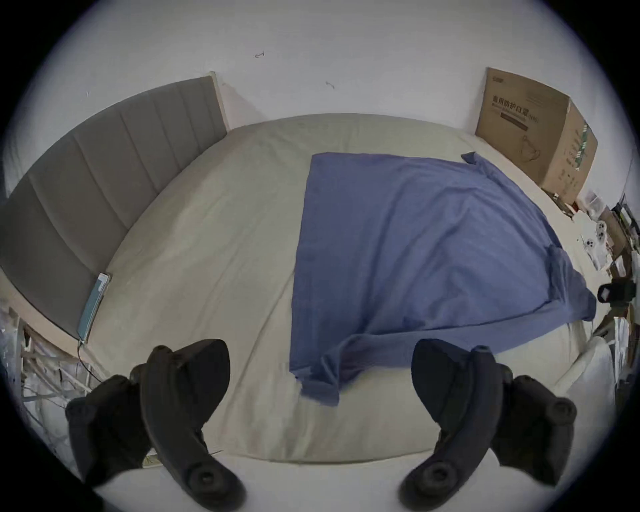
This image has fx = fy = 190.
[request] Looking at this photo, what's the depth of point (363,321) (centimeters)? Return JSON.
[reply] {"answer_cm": 18.0}
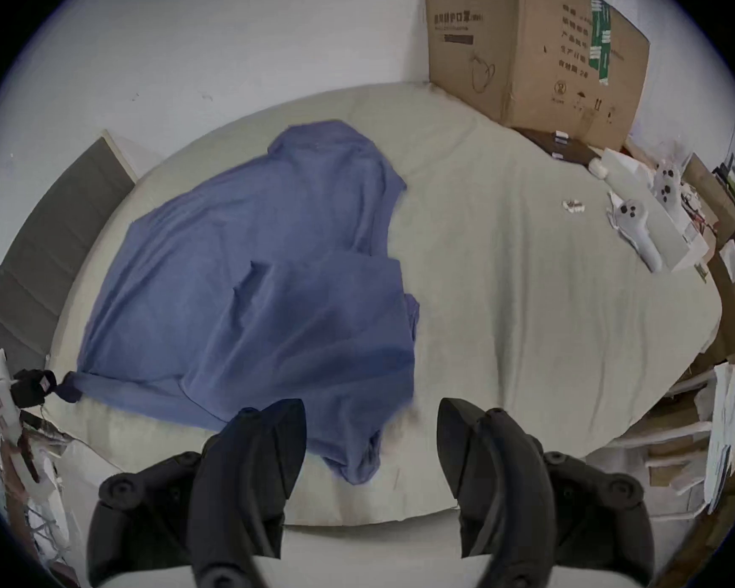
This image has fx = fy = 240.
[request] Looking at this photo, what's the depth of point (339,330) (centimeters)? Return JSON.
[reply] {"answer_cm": 19.0}
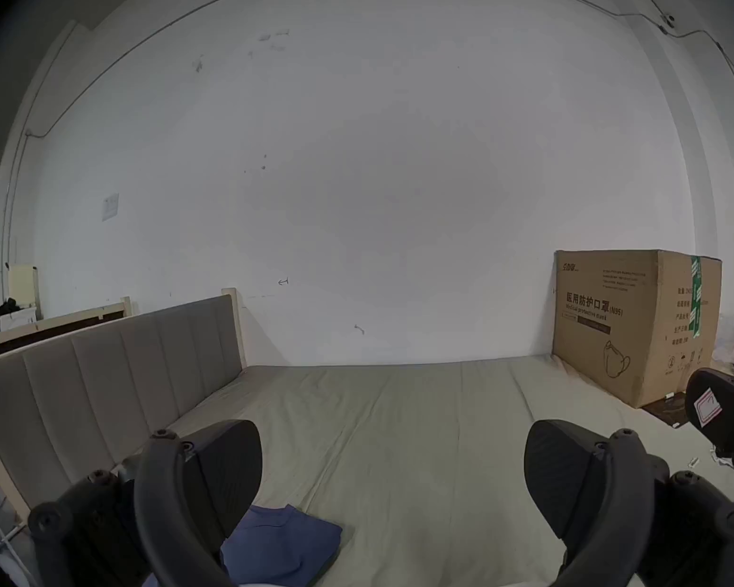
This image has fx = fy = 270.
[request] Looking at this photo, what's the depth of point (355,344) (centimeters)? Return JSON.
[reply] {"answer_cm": 117.6}
